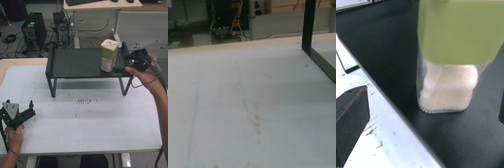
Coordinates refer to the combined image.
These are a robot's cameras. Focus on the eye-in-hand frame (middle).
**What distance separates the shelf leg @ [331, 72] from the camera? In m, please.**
0.309 meters

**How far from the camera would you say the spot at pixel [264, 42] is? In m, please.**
0.430 meters

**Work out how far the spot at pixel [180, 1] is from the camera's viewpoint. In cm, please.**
213.5 centimeters

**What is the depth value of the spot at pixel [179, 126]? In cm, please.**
22.2 centimeters

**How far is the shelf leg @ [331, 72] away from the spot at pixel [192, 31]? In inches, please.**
74.5 inches

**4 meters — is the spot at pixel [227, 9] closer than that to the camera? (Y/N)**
Y

